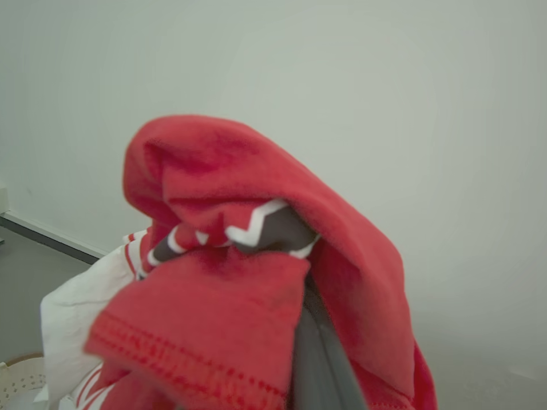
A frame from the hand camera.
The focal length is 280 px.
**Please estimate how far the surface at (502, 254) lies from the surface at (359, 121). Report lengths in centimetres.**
39.6cm

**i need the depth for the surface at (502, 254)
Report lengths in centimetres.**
53.4cm

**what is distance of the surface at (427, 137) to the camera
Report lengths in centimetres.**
53.0cm

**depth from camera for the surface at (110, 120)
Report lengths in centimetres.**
74.6cm

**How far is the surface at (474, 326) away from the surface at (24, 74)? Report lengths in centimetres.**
133.8cm

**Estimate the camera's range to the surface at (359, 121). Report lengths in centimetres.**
56.2cm

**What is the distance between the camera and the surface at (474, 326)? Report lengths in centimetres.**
59.0cm

